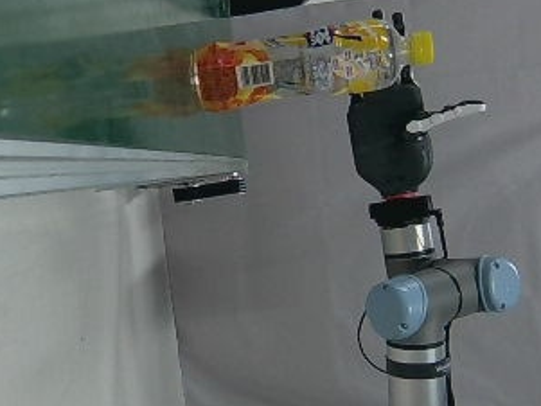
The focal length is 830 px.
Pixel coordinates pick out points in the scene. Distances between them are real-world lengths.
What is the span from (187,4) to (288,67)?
0.120 meters

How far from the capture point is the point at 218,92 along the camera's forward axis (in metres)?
0.822

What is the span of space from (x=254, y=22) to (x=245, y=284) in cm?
49.1

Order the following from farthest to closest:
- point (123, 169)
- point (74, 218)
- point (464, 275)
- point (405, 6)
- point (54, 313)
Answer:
point (405, 6) > point (464, 275) > point (74, 218) > point (54, 313) > point (123, 169)

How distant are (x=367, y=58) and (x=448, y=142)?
0.710 m

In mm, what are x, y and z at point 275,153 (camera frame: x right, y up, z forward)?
(9, 92, 1552)

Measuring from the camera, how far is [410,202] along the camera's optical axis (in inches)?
45.86

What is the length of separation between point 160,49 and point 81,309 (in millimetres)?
481

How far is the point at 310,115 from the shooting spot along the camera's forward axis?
5.070ft

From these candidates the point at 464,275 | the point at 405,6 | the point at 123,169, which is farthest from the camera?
the point at 405,6

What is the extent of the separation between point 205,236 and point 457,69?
0.551 metres

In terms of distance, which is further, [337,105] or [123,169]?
[337,105]

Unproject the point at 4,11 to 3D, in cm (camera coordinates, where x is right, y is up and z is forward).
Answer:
(-9.1, 6.6, 27.8)

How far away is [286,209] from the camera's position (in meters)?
1.558

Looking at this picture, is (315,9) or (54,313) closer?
(54,313)

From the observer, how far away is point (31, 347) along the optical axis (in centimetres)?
81.6

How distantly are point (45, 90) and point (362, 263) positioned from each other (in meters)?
1.277

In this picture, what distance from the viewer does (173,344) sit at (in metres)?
1.561

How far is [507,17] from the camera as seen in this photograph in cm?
152.0

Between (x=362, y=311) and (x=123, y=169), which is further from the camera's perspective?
(x=362, y=311)

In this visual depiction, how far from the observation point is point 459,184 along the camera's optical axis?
1.552m

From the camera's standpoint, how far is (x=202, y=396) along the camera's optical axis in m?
1.606

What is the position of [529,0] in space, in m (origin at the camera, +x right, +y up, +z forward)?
(0.452, 0.355, 1.516)
